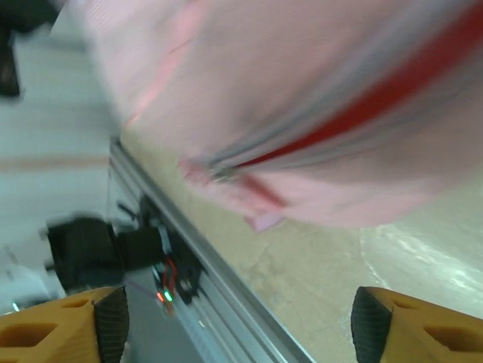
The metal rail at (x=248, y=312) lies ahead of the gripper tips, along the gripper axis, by 17.9 centimeters.
